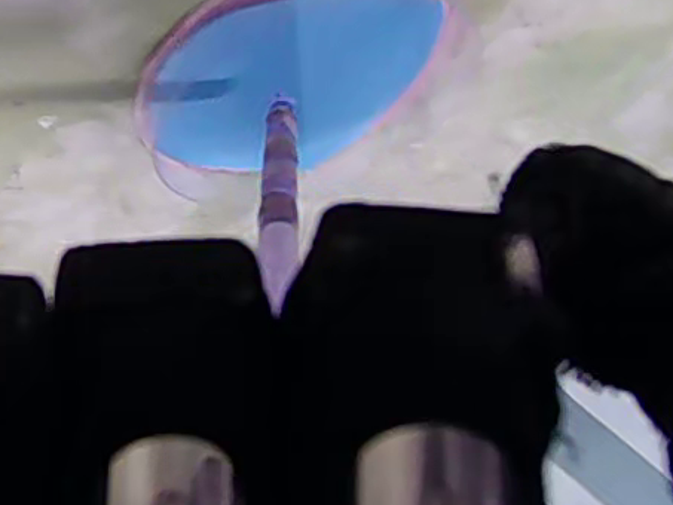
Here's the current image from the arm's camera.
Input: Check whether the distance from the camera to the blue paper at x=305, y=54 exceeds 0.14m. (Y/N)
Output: Y
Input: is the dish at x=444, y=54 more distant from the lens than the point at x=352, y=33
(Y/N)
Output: Y
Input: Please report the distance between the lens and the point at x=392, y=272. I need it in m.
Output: roughly 0.067m
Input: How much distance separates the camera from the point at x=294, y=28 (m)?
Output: roughly 0.192m
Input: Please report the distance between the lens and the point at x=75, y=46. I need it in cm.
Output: roughly 17.0cm
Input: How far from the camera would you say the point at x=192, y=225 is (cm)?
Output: roughly 26.7cm
